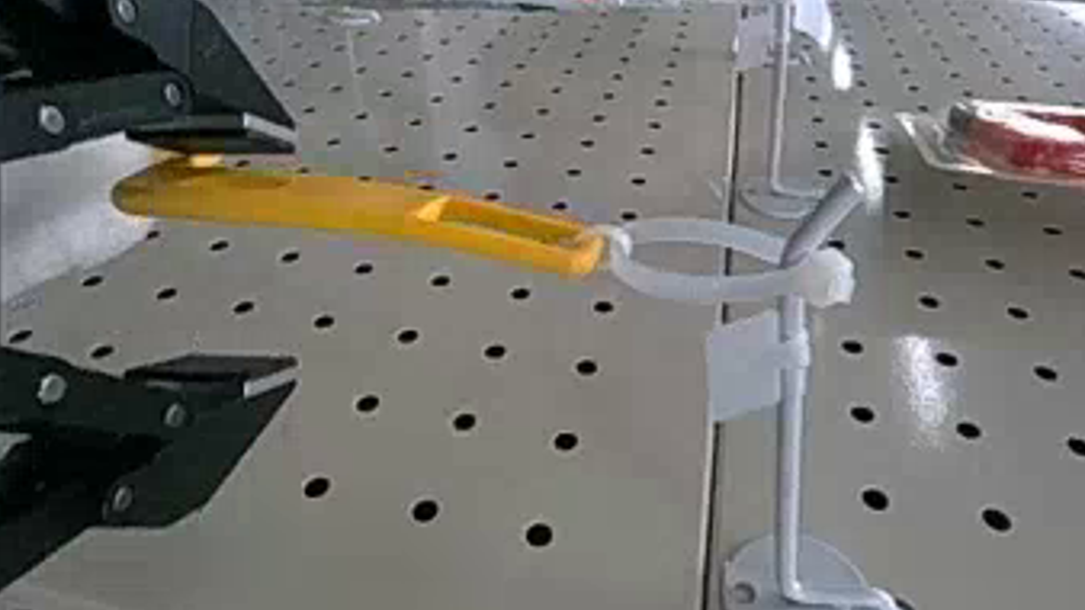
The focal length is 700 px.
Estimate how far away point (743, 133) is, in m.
0.352
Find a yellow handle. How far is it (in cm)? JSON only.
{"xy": [181, 191], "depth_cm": 12.1}
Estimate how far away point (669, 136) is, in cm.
34.3
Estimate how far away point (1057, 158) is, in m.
0.243
